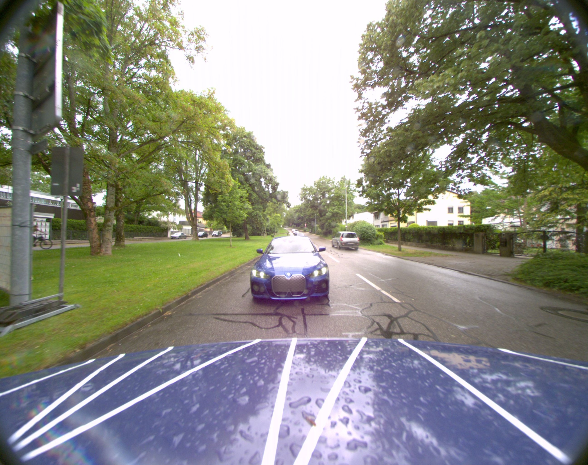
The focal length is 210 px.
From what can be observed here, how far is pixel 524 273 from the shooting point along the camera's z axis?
264 inches

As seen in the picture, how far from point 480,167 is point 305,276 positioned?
36.8ft

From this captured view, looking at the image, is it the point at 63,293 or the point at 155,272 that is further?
the point at 155,272

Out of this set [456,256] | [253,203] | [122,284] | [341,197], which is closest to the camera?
[122,284]

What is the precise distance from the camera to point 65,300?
15.0 ft

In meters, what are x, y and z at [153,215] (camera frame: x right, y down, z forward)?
(-30.70, -4.20, 44.78)

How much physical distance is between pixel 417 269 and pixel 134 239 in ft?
121

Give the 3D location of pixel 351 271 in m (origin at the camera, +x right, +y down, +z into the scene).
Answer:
(2.32, 1.52, 8.51)

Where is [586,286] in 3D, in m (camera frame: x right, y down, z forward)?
(7.07, 1.25, 5.00)

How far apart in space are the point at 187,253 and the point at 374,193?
13115 millimetres

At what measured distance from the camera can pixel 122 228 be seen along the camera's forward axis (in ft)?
49.3

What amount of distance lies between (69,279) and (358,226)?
2177 centimetres

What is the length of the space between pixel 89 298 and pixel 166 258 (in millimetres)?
6593

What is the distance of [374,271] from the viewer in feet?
28.2

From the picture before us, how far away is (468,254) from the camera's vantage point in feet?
45.2

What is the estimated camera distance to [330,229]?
44697mm

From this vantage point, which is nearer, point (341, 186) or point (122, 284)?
point (122, 284)

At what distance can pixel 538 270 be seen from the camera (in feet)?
21.4

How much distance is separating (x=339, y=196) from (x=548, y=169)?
104ft

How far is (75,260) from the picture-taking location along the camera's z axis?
9085 mm

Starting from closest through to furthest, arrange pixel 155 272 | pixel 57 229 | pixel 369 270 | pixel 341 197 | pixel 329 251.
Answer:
1. pixel 57 229
2. pixel 155 272
3. pixel 369 270
4. pixel 329 251
5. pixel 341 197

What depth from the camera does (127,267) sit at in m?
7.91

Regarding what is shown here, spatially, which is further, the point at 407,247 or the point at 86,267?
the point at 407,247
